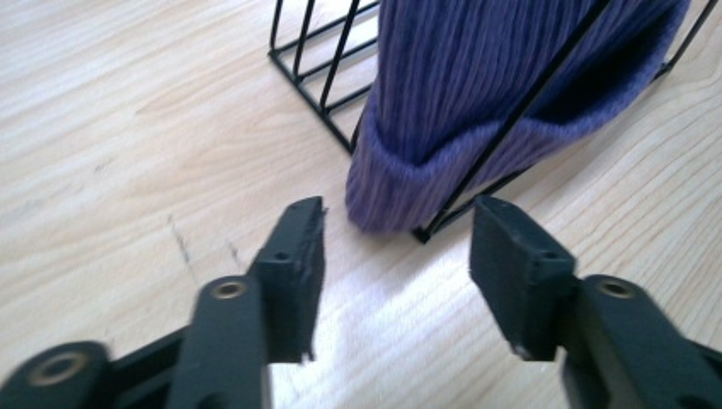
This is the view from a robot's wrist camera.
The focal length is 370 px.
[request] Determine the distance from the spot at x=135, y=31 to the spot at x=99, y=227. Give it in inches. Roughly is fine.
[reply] 6 inches.
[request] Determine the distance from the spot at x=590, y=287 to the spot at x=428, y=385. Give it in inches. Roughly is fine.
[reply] 4 inches.
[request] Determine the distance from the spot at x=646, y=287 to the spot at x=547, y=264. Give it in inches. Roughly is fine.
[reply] 5 inches.
